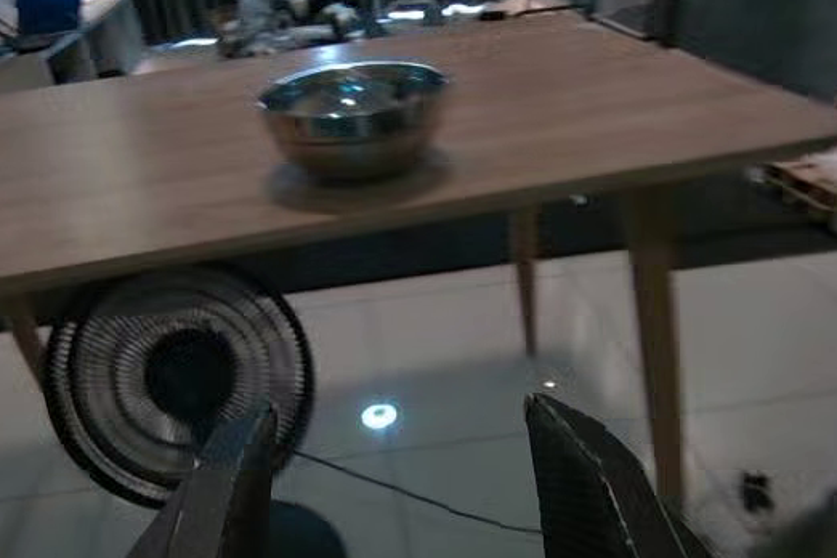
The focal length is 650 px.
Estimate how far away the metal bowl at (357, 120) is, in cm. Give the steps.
True size ≈ 15.9 cm
Opposite edges: (270, 127), (439, 115)
Apparent size = √((439 − 270)² + (127 − 115)²) = 169 px
Depth = focal length × true size / apparent size = 650 × 15.9 / 169 = 61.2 cm
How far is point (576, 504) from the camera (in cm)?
8.9
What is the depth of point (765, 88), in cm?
70.1
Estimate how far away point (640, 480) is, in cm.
8.4
